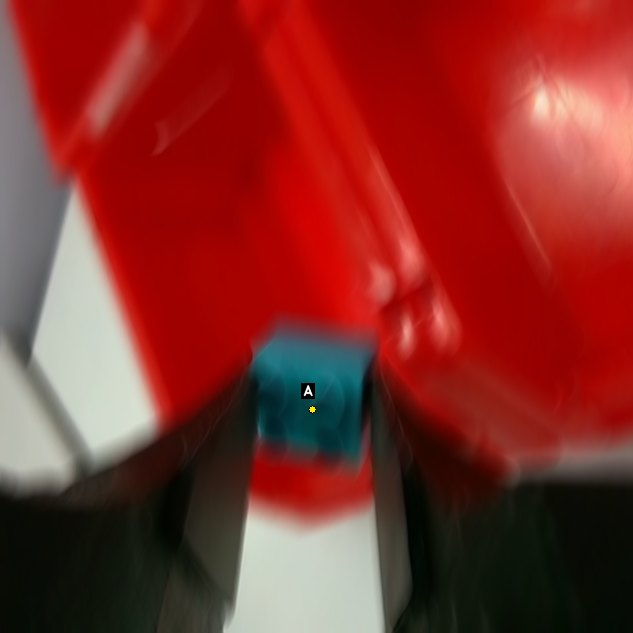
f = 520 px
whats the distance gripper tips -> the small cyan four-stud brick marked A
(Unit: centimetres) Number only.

1.3

